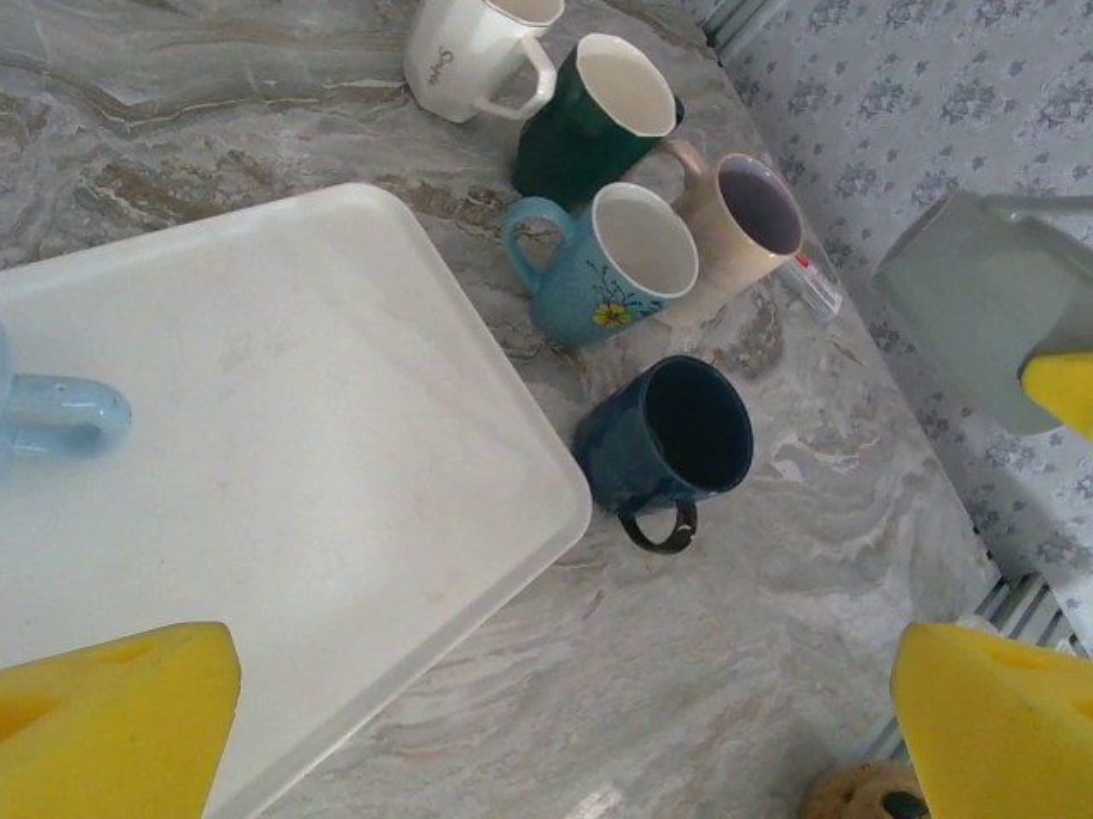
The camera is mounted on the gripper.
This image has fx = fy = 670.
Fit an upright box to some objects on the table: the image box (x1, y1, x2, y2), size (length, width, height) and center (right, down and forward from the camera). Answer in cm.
1. light blue floral mug: [504, 183, 698, 346], [11.0, 8.1, 10.4], [2.7, -9.8, 45.4] cm
2. dark blue mug: [572, 355, 753, 555], [10.1, 8.9, 8.5], [7.5, 3.0, 44.0] cm

